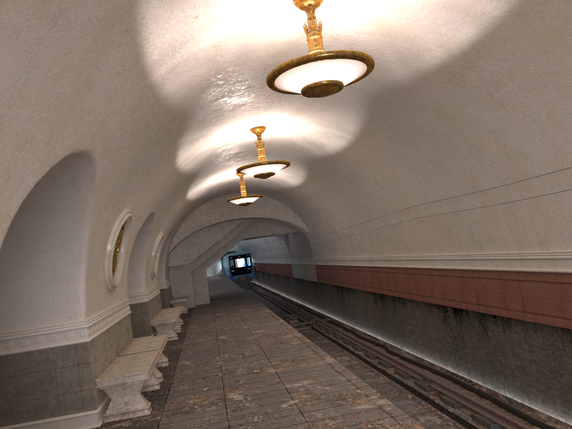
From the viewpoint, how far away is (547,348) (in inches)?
267

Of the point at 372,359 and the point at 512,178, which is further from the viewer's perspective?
the point at 372,359

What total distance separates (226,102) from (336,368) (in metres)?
4.03

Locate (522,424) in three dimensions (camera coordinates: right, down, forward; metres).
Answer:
(2.88, 2.55, 6.30)

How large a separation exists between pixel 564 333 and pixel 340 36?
4530 millimetres

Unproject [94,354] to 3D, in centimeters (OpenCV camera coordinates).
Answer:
(-230, 168, 618)

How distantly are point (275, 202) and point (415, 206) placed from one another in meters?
10.0

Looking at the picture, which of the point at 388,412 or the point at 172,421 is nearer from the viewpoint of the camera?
the point at 388,412

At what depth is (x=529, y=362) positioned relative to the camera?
284 inches

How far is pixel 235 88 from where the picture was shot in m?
6.92

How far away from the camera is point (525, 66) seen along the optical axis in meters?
5.10

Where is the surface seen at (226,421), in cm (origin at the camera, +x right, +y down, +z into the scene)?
(-63, 219, 546)

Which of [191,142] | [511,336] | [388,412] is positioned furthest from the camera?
[191,142]

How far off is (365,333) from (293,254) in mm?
10299

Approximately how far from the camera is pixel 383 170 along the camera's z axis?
9.83m

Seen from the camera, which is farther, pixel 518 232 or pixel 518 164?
pixel 518 232

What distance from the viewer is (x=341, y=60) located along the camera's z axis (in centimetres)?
440

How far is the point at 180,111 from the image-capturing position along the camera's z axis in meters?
6.55

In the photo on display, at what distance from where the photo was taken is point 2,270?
5.84 meters

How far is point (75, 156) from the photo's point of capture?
485 cm

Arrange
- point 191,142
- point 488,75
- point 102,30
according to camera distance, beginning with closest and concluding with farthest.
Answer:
point 102,30 < point 488,75 < point 191,142

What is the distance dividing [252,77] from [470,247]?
433 centimetres

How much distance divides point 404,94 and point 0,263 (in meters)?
5.39
